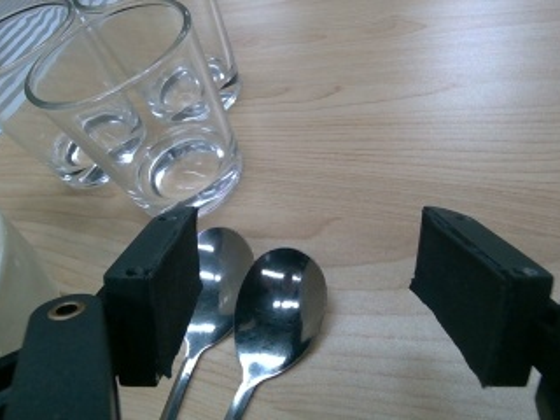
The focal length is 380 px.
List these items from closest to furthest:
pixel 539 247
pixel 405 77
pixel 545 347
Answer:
pixel 545 347 → pixel 539 247 → pixel 405 77

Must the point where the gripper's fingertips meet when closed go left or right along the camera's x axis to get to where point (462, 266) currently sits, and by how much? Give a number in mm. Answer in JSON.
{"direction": "right", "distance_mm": 31}

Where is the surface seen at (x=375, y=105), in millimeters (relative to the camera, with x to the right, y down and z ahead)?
(55, -60, 218)

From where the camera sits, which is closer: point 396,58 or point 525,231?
point 525,231

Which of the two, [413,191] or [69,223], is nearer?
[413,191]

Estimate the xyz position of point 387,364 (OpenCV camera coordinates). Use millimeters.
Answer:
(39, 57, 139)

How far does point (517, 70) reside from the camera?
208mm

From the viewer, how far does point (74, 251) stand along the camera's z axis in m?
0.21

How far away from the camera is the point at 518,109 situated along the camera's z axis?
19.2cm

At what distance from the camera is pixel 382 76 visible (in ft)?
0.76

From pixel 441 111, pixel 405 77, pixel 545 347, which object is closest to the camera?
pixel 545 347

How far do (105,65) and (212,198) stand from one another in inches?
3.42

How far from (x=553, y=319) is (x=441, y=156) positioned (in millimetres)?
130

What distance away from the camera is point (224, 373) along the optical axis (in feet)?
0.49

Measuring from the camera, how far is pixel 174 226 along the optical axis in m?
0.09

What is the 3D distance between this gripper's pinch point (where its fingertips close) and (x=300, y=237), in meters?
0.07

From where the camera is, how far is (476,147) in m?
0.18

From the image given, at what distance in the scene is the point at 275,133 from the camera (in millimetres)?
225

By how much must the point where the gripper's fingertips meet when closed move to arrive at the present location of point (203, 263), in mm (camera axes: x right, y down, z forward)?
(-40, 14, 48)

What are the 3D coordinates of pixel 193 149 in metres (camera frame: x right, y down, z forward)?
(-0.039, -0.027, 0.172)

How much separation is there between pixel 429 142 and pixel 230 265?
11.8 centimetres

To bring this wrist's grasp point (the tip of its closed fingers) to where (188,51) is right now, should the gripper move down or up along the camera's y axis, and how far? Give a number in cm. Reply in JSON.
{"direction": "up", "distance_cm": 7.0}

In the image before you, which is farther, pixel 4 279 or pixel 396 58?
pixel 396 58

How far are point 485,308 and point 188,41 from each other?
0.13 metres

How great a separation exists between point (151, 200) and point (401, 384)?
0.14 metres

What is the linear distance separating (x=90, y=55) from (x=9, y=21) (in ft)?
0.24

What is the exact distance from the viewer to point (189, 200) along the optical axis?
196mm
